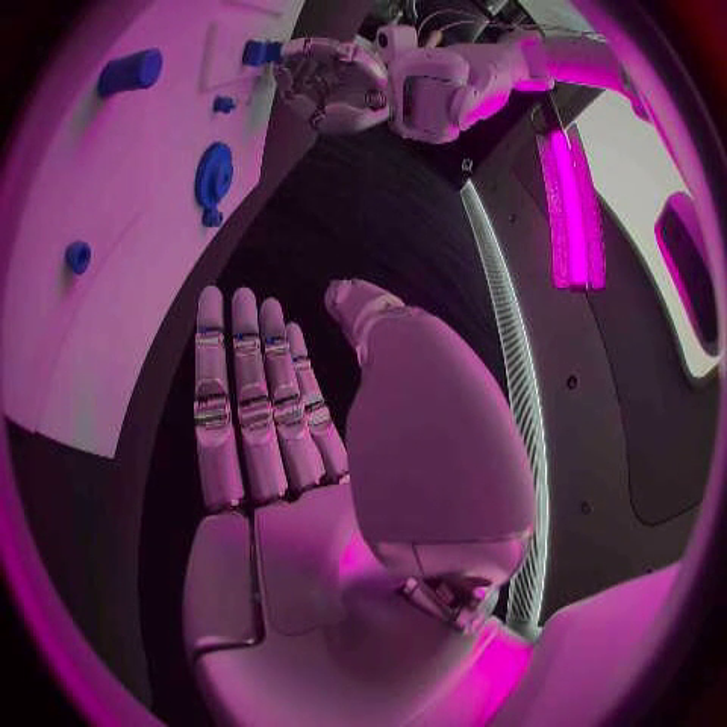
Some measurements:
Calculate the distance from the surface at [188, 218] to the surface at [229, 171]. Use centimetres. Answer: 6.2
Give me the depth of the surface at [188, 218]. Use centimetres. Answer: 15.4
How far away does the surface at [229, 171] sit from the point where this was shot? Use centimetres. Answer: 16.7
